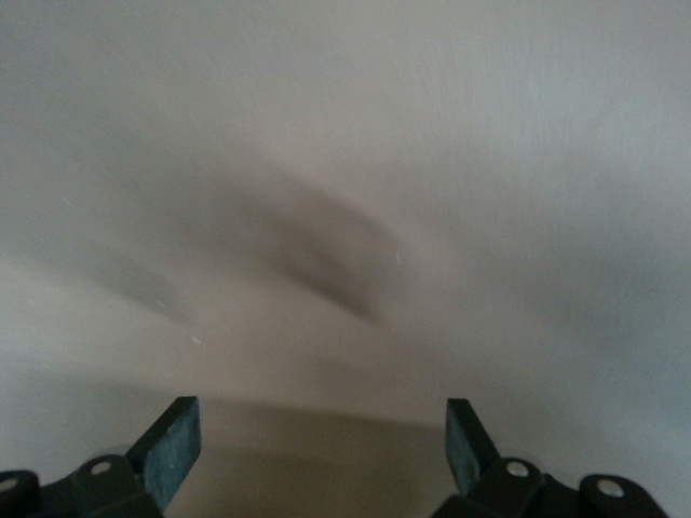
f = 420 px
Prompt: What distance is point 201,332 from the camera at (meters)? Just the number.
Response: 0.208

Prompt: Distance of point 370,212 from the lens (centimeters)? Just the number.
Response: 18.0

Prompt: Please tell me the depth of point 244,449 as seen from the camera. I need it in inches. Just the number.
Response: 9.7

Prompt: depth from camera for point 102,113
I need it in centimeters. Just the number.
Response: 16.2

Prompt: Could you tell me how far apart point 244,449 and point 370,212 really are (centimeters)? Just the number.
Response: 16.4

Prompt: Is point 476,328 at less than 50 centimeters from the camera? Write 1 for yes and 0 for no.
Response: 1

